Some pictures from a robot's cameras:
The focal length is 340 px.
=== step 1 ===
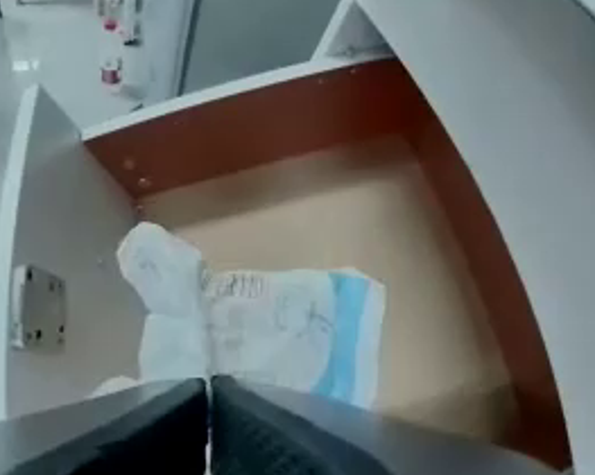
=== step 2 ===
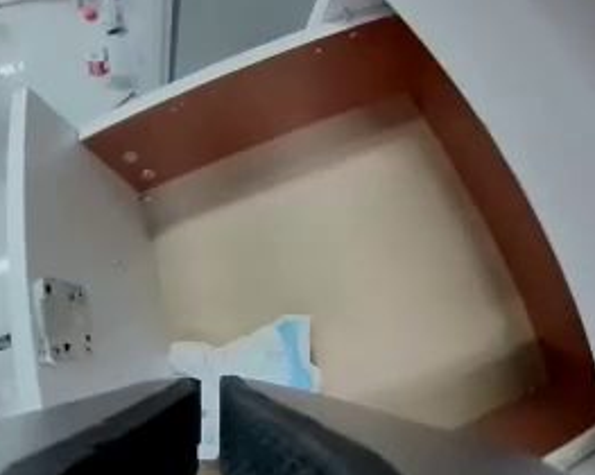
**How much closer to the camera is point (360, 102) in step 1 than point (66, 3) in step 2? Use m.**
0.667 m

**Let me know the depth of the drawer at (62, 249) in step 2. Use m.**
0.177 m

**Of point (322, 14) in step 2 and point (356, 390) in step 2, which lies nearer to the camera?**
Point (322, 14) in step 2

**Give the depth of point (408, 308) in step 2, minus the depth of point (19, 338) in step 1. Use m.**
0.158 m

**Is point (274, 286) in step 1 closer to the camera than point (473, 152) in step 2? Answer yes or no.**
Yes

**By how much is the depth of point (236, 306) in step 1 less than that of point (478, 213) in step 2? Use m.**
0.165 m

